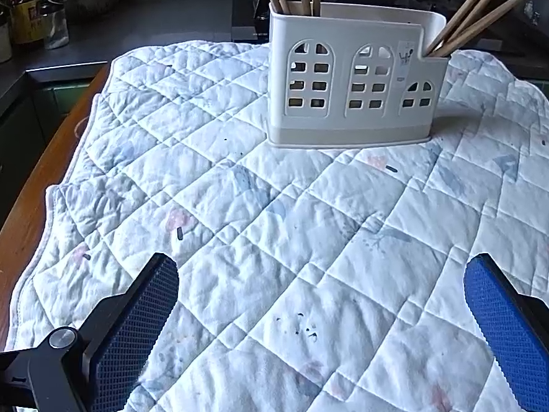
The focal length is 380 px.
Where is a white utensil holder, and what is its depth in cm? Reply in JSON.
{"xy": [353, 80], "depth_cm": 37.3}
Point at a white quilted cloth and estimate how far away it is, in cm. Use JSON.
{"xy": [322, 354], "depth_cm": 22.1}
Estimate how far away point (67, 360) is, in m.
0.060
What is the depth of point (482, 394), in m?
0.197
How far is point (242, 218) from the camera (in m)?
0.316
